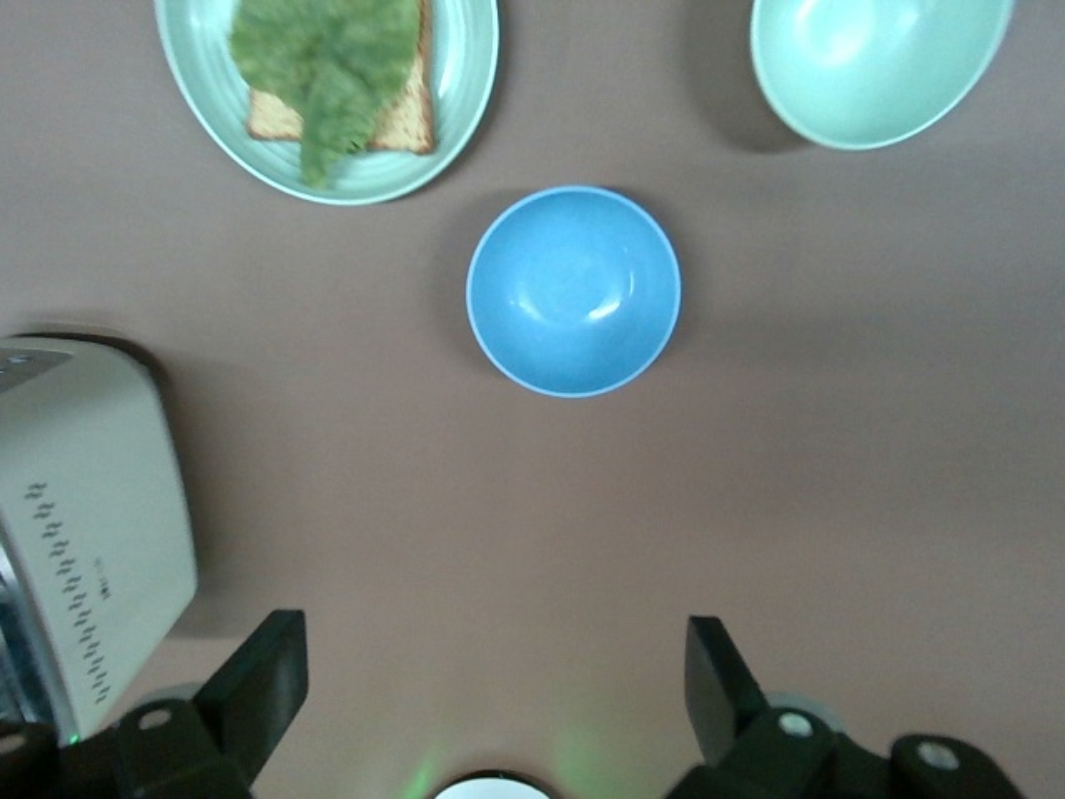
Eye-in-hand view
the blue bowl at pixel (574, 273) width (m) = 0.135
